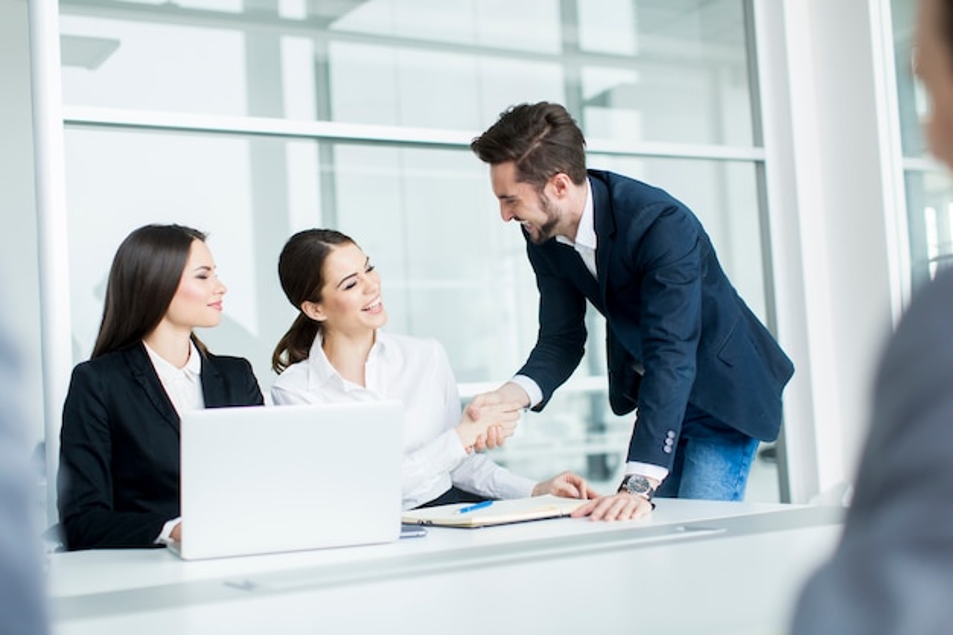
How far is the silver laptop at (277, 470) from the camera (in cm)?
183.7
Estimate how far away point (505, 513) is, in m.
2.236
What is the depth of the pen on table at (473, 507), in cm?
230.9
